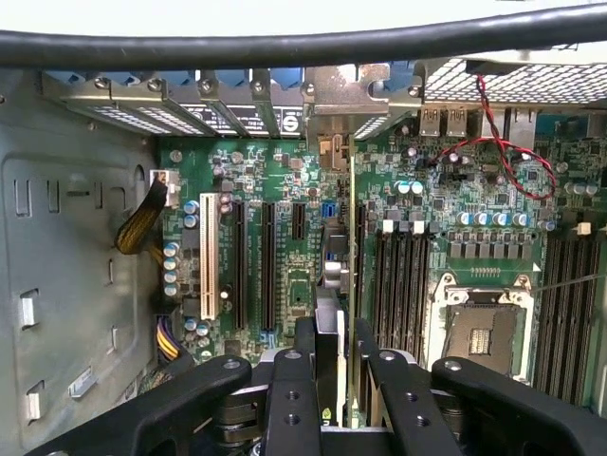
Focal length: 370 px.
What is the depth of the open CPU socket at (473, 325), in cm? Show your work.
Real size ≈ 7.8 cm
Opposite edges: (429, 323), (531, 329)
Size in pixels = sqrt((531 - 429)^2 + (329 - 323)^2) = 102 px
Depth = focal length * real size / size in pixels = 370 * 7.8 / 102 = 28.3 cm
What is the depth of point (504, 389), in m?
0.092
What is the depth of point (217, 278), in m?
0.260
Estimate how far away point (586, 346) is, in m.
0.275
